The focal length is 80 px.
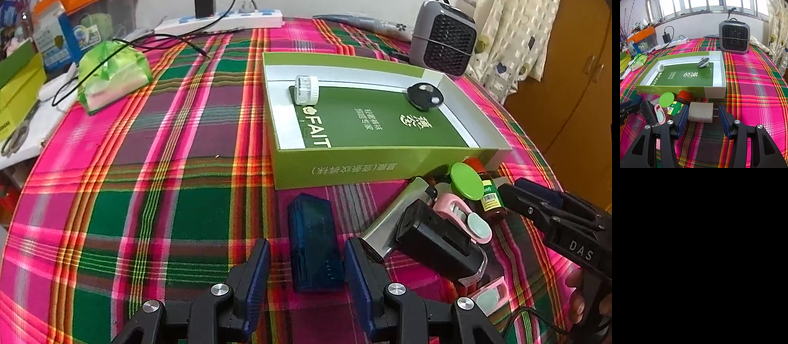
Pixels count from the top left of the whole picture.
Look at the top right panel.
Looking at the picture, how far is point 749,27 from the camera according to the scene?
193mm

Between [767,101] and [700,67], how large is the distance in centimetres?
19.0

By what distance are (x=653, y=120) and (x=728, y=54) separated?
29.8cm

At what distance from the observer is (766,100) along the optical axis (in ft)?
0.44

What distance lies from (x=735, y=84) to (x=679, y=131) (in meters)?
0.15

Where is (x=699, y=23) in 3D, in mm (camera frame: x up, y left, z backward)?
(488, 36, -509)

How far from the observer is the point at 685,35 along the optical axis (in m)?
0.59

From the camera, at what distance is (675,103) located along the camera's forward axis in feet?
0.40

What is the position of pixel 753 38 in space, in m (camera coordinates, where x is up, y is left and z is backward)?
(0.269, -0.293, -0.345)

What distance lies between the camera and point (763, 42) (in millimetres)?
503

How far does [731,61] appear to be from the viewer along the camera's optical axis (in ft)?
0.79

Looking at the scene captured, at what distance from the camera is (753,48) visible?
0.33 metres

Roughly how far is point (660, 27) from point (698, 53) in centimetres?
64.8

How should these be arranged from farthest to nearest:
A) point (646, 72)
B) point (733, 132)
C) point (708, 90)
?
point (646, 72) → point (708, 90) → point (733, 132)

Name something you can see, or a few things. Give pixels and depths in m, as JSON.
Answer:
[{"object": "white cap", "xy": [660, 67], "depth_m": 0.228}, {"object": "green-lidded jar", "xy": [667, 99], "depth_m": 0.129}, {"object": "brown bottle", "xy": [680, 103], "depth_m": 0.123}, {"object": "grey plug adapter", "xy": [700, 112], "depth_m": 0.117}, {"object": "grey fan heater", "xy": [734, 37], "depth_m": 0.231}, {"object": "green open box", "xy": [672, 89], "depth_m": 0.146}]

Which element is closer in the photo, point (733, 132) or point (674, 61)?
point (733, 132)

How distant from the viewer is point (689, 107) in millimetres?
124

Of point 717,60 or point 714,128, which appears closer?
point 714,128
